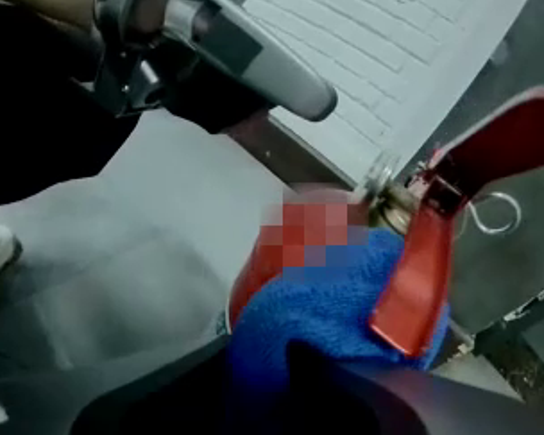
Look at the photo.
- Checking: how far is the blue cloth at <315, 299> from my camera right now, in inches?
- That's 3.3 in.
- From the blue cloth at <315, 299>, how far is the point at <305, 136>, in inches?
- approx 33.3 in
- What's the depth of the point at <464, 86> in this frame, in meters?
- It's about 0.553 m away.
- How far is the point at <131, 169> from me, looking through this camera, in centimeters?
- Looks like 68.2 cm.
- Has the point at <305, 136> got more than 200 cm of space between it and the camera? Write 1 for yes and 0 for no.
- 0
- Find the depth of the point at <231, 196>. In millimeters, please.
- 776 mm, roughly.
